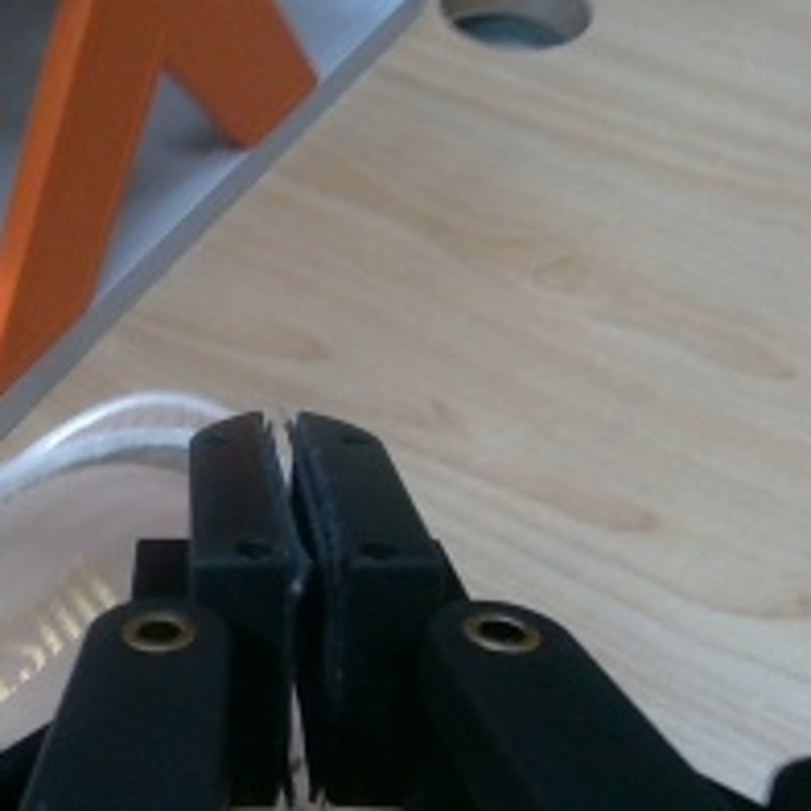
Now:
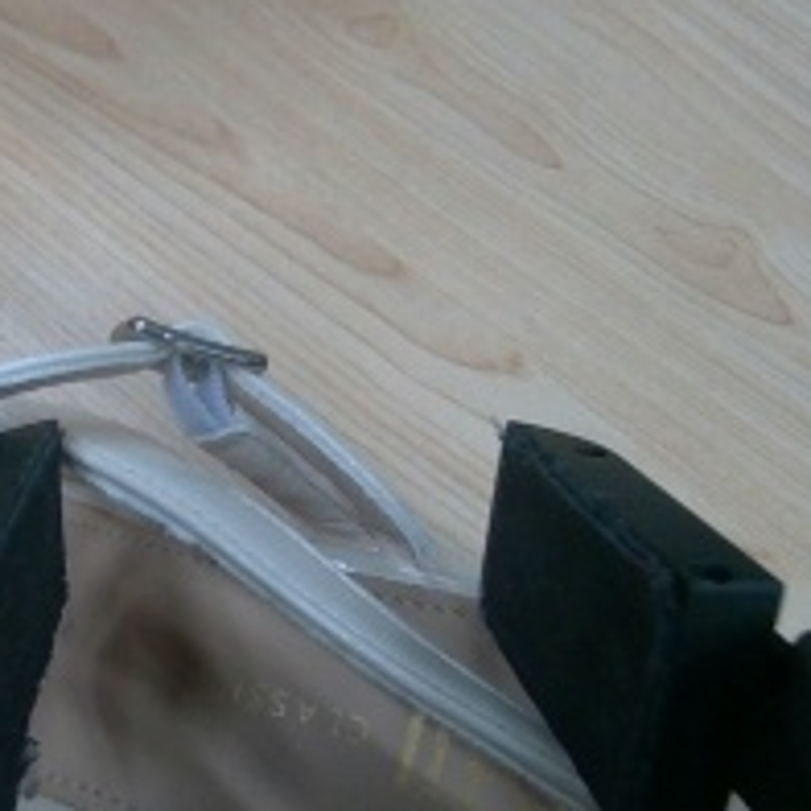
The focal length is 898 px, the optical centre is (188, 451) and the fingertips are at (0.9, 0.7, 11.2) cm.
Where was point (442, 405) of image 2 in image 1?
[736, 665]
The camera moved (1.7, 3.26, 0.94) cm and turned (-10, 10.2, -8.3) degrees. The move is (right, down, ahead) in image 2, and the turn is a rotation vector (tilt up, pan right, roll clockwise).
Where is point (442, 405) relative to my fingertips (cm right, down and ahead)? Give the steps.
Match in image 1: (736, 665)
Lens distortion: small
Without the rotation = (736, 665) rotated by (10, -10.2, 8.3) degrees = (503, 551)
Parallax in y = 551 − 405 = 146 px
Pixels from centre = 551 − 451 = 100 px
Depth = (focal length × move down − pixels from centre × move ahead) / parallax = (898 × 3.26 − 100 × 0.94) / 146 = (2927.48 − 94) / 146 = 2833.48 / 146 = 19.4 cm
Right of the camera = (x − centre x) × depth / focal length = (442 − 188) × 19.4 / 898 = 5.5 cm
Down from the camera = (y − centre y) × depth / focal length = (405 − 451) × 19.4 / 898 = -1.0 cm
Offset = (right, down, depth) − fingertips = (5.5, -1.0, 19.4) − (0.9, 0.7, 11.2) = (4.6, -1.7, 8.2) cm
Is that point where the fingertips would close? no
